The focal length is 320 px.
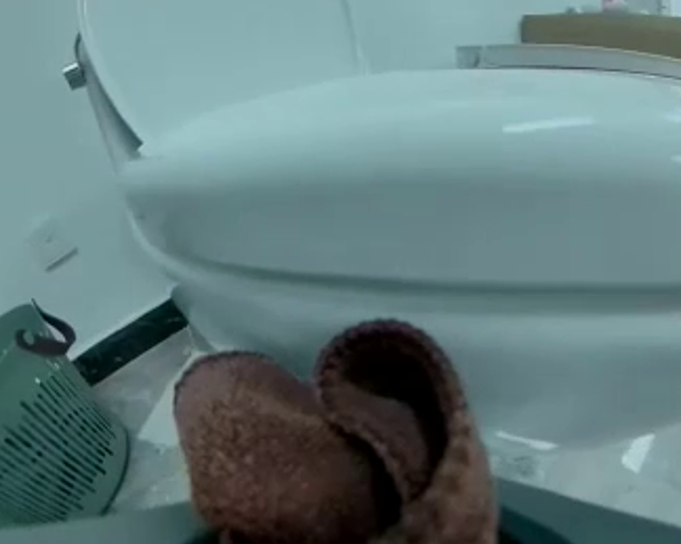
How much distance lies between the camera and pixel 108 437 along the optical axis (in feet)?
1.530

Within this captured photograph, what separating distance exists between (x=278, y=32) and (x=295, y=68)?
55 millimetres

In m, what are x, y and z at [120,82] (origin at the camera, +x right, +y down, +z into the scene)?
(-0.252, -0.219, 0.308)

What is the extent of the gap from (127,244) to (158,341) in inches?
10.42

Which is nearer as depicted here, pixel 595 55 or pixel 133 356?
pixel 595 55

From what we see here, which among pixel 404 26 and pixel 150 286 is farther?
pixel 404 26

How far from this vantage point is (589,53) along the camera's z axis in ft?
1.766

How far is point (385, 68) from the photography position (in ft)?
2.929

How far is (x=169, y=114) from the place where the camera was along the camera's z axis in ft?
1.116

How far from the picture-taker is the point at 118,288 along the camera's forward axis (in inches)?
27.74

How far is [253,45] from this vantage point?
14.67 inches

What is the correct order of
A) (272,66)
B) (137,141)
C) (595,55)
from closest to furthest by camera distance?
(137,141)
(272,66)
(595,55)

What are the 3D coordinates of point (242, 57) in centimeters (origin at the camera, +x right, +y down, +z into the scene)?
(-12.9, -27.5, 37.0)

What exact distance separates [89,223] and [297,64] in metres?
0.571

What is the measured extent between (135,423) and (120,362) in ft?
0.771

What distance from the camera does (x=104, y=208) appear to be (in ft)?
2.093

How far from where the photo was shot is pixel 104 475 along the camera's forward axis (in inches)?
16.62
